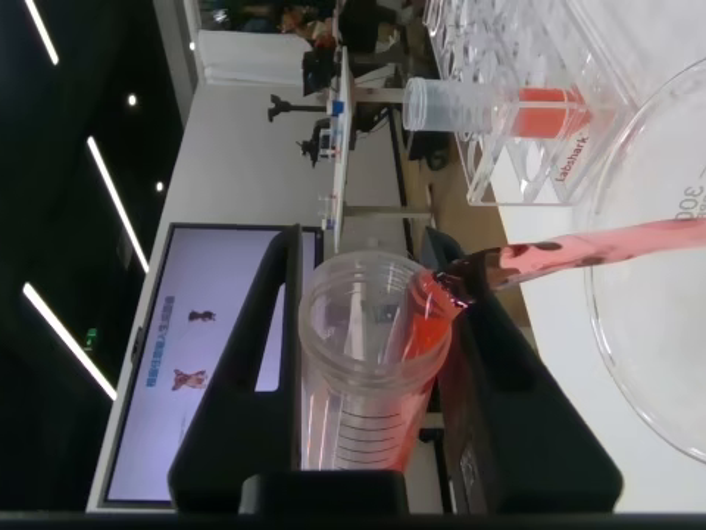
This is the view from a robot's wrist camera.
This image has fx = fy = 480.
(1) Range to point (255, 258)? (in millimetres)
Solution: 3393 millimetres
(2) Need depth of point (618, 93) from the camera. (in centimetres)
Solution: 29.0 centimetres
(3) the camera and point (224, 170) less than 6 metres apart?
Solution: yes
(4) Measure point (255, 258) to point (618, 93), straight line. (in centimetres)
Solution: 322.2 centimetres
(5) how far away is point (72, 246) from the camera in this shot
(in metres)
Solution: 4.327 metres
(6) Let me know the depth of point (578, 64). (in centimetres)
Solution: 32.4 centimetres
